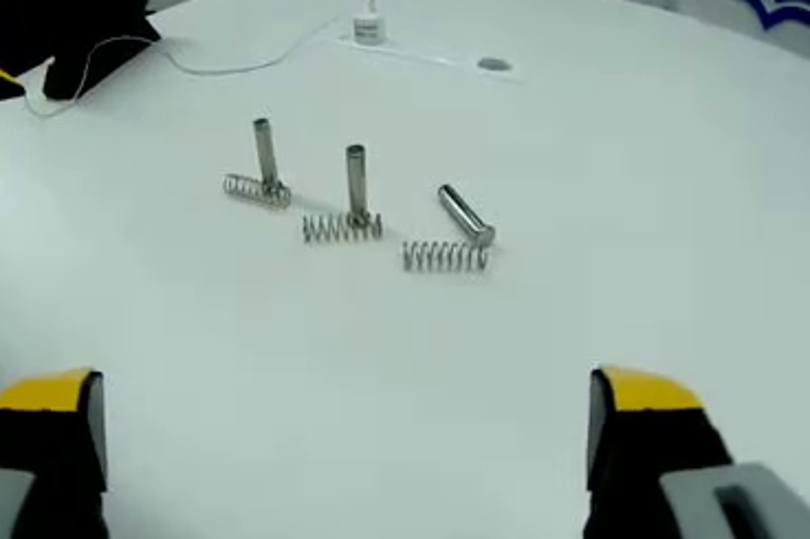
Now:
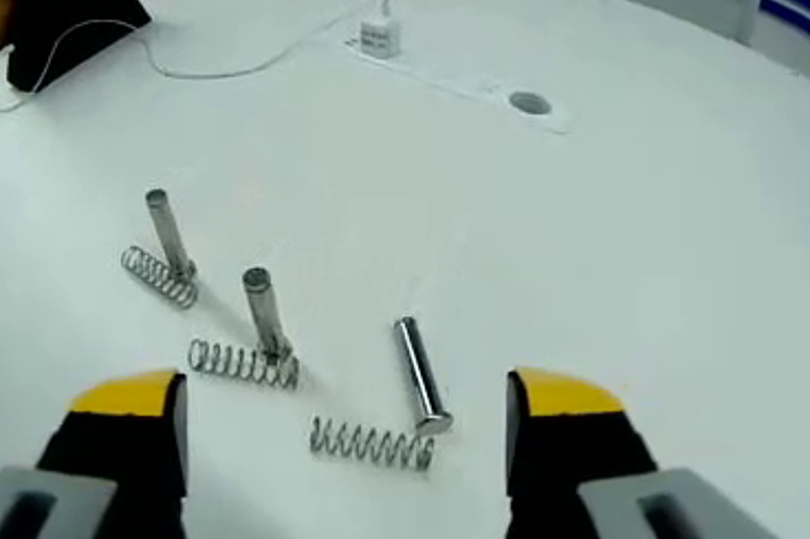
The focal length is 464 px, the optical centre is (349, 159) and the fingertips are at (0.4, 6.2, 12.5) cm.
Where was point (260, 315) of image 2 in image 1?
[354, 188]
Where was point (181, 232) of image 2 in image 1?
[274, 152]
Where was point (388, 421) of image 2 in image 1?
[452, 239]
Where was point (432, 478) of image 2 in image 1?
[488, 277]
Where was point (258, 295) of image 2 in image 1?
[355, 163]
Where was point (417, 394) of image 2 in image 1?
[466, 226]
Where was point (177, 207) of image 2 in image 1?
[273, 133]
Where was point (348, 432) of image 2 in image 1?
[428, 247]
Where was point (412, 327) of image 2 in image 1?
[450, 190]
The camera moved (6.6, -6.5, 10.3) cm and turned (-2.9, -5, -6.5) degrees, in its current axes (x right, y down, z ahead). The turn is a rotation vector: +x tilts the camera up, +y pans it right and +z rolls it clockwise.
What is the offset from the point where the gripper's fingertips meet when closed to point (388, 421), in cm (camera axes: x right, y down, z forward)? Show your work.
Same point in image 1: (452, 239)
Lens distortion: too large to triangulate
Estimated depth: about 17.9 cm
Right of the camera: about 1.7 cm
Down from the camera: about 11.5 cm
Offset = (right, down, depth) - fingertips = (1.7, 11.5, 17.9) - (0.4, 6.2, 12.5) = (1.3, 5.3, 5.4) cm
Between the fingers? no
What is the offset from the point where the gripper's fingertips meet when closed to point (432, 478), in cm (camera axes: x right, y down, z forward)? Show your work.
Same point in image 1: (488, 277)
Lens distortion: too large to triangulate
Estimated depth: about 15.6 cm
Right of the camera: about 3.4 cm
Down from the camera: about 13.2 cm
Offset = (right, down, depth) - fingertips = (3.4, 13.2, 15.6) - (0.4, 6.2, 12.5) = (3.0, 7.0, 3.1) cm
Between the fingers? no
